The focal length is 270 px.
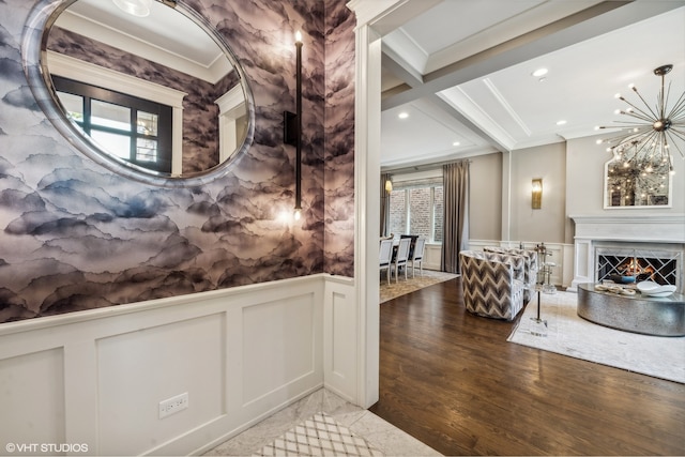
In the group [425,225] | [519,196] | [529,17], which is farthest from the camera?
[425,225]

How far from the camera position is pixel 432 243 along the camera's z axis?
7.40 m

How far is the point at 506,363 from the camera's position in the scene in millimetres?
2418

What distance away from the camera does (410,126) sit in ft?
17.0

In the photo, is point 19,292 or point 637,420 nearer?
point 19,292

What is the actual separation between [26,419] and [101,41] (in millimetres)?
1535

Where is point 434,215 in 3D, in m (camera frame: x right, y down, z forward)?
(2.51, -0.35, 7.46)

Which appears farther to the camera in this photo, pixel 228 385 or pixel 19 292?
pixel 228 385

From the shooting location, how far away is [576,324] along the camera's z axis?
329 cm

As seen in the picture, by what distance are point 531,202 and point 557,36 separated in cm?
422

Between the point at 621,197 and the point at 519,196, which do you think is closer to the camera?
the point at 621,197

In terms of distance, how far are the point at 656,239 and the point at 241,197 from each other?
6365 mm

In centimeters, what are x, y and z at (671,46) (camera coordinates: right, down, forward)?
(332, -183, 274)

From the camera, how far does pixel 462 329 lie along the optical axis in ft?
10.6

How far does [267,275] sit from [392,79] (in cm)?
306

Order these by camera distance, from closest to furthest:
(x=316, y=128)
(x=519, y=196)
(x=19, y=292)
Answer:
(x=19, y=292), (x=316, y=128), (x=519, y=196)

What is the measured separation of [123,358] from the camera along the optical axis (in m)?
1.22

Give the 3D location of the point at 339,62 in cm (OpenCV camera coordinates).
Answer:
(-2, -119, 195)

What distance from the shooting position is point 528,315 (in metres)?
3.65

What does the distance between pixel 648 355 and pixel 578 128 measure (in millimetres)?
4217

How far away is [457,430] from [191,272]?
1787 mm

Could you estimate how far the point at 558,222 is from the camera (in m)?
5.54

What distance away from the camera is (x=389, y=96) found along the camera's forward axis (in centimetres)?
365
